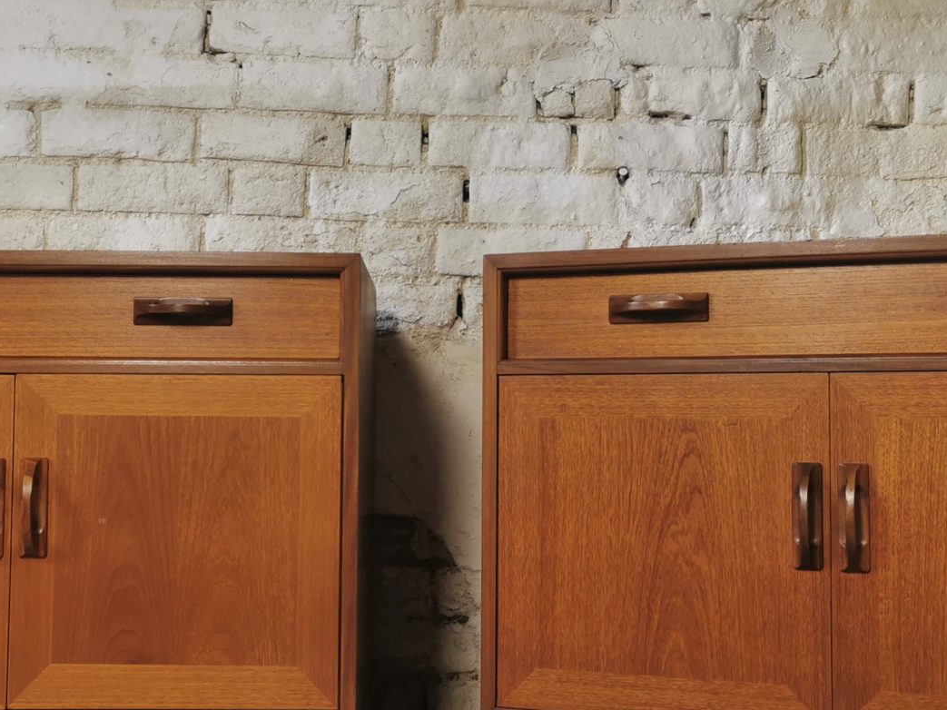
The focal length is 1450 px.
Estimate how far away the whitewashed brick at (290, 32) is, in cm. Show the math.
Edge pixels: (204, 32), (356, 32)
Physical size ≈ 24.0 cm
Apparent size = 356 - 204 = 152 px
Distance = focal length × physical size / apparent size = 1450 × 24.0 / 152 = 228.9 cm
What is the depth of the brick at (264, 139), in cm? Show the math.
Edge pixels: (199, 133), (345, 143)
Physical size ≈ 23.4 cm
Apparent size = √((345 - 199)² + (143 - 133)²) = 146 px
Distance = focal length × physical size / apparent size = 1450 × 23.4 / 146 = 232.4 cm
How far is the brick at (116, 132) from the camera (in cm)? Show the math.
Edge pixels: (40, 129), (193, 136)
Physical size ≈ 24.2 cm
Apparent size = √((193 - 40)² + (136 - 129)²) = 153 px
Distance = focal length × physical size / apparent size = 1450 × 24.2 / 153 = 229.3 cm
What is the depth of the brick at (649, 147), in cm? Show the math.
Edge pixels: (577, 147), (723, 147)
Physical size ≈ 23.3 cm
Apparent size = 723 - 577 = 146 px
Distance = focal length × physical size / apparent size = 1450 × 23.3 / 146 = 231.4 cm
